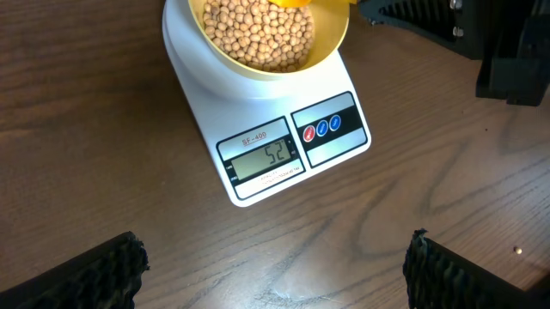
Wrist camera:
Input: Which one's nearer to the gripper jaws — the scale near <284, 127> or the bowl near <331, 20>?
Output: the scale
Input: Tell me the along-axis distance from the gripper's tips to the display near <270, 154>. (Unit: mm)
Output: 154 millimeters
Input: how much left or right till im lined up with the display near <270, 154>
(Unit: mm)
Output: 6 millimeters to the left
